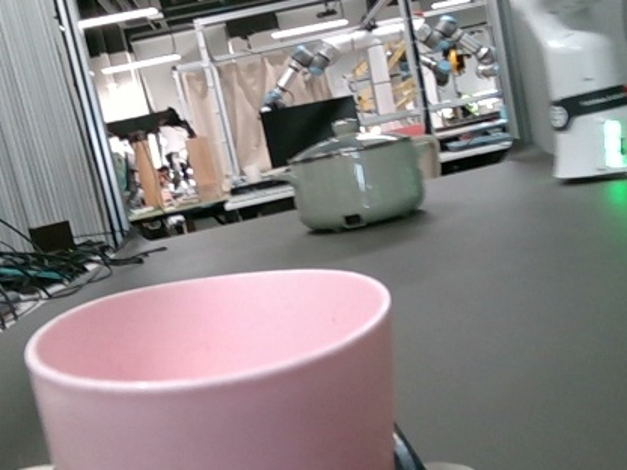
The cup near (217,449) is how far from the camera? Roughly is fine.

8 centimeters

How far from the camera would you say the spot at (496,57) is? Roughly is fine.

169 centimeters

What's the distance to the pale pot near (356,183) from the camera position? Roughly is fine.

102 centimeters

